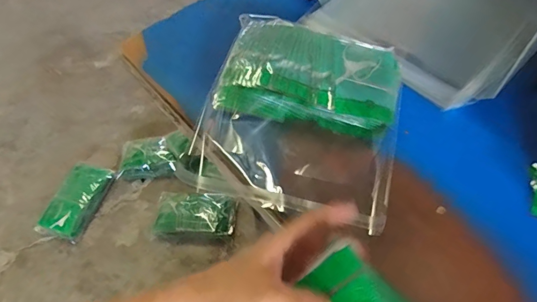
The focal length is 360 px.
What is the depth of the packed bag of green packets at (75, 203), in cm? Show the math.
Edge pixels: (98, 167), (55, 235)
Actual size ≈ 29.7 cm
Size in pixels = sqrt((98 - 55)^2 + (235 - 167)^2) = 80 px
Distance = focal length * actual size / size in pixels = 360 * 29.7 / 80 = 133.7 cm
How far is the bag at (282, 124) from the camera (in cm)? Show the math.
Edge pixels: (204, 104), (393, 159)
Actual size ≈ 29.3 cm
Size in pixels = sqrt((393 - 204)^2 + (159 - 104)^2) = 197 px
Distance = focal length * actual size / size in pixels = 360 * 29.3 / 197 = 53.5 cm
